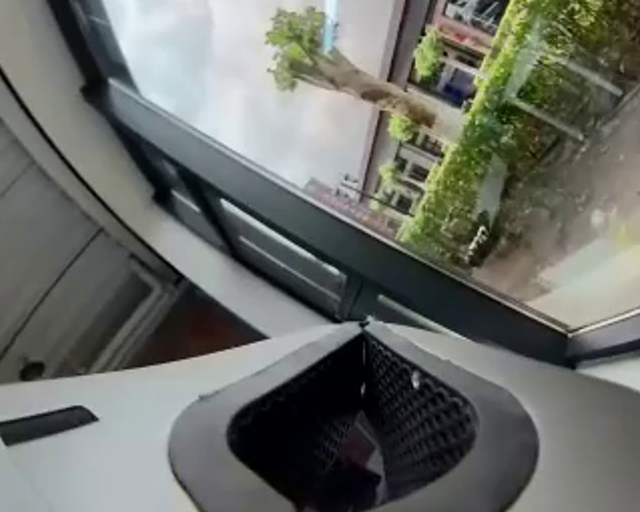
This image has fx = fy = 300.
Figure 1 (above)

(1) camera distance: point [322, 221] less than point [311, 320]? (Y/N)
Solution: Y.
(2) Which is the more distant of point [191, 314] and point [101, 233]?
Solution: Point [191, 314].
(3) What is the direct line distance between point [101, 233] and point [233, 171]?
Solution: 5.0 ft.
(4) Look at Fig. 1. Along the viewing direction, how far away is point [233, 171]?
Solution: 2.7 ft.
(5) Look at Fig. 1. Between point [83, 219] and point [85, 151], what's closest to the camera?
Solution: Point [85, 151].
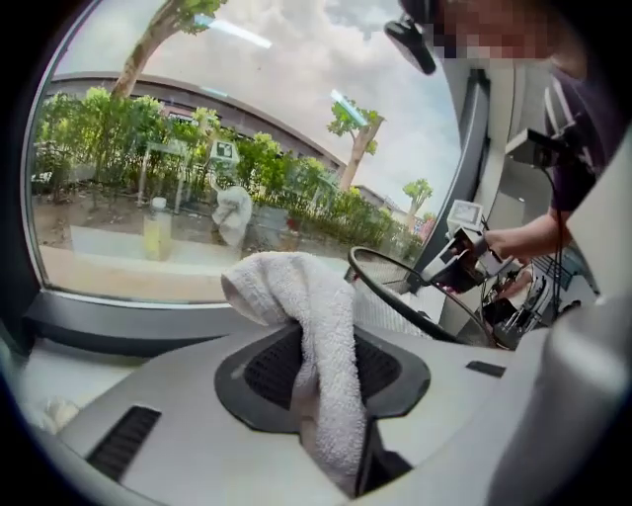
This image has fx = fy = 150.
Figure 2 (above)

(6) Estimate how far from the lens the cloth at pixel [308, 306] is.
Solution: 0.3 ft.
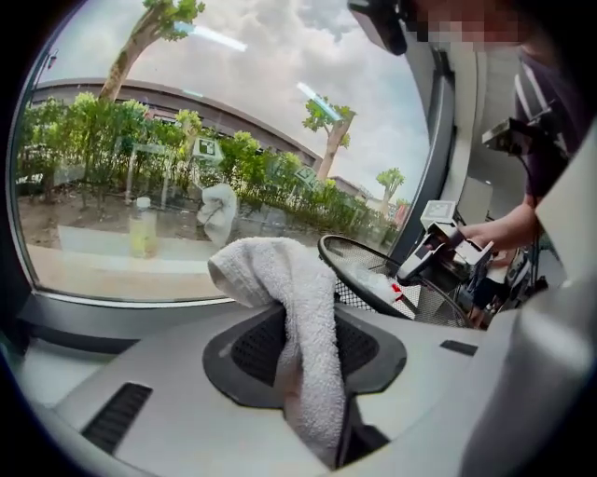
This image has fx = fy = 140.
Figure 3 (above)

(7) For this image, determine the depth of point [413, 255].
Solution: 0.8 ft.
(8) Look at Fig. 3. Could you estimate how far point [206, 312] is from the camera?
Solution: 0.7 ft.
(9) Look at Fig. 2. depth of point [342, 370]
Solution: 0.2 ft.
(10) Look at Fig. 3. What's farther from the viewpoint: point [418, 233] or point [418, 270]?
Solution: Point [418, 233].
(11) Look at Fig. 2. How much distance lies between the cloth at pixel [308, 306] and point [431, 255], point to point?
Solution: 3.7 ft.
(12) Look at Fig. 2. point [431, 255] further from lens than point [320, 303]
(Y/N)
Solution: Y.
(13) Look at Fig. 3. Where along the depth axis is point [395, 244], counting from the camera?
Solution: 3.0 ft.
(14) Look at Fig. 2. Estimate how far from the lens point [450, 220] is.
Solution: 0.8 ft.
